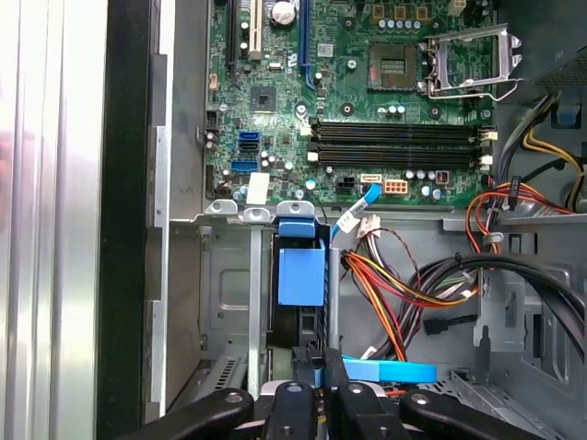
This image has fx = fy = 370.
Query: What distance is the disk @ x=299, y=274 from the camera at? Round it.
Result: It's about 17 centimetres away.
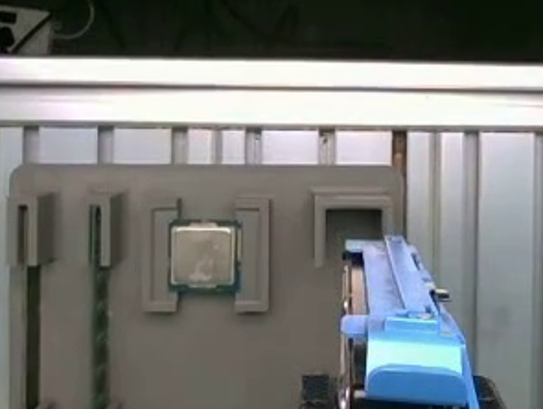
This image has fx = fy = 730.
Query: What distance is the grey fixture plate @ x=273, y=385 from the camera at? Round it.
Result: It's about 40 centimetres away.
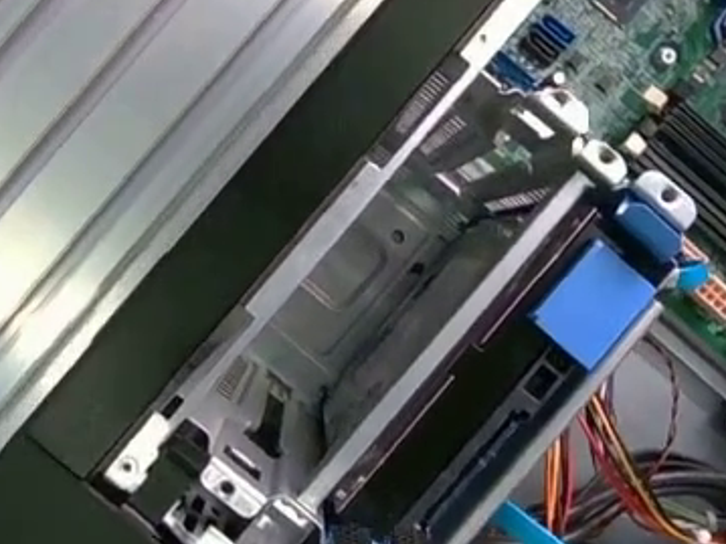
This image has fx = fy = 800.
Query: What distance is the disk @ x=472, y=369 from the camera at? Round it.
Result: It's about 20 centimetres away.
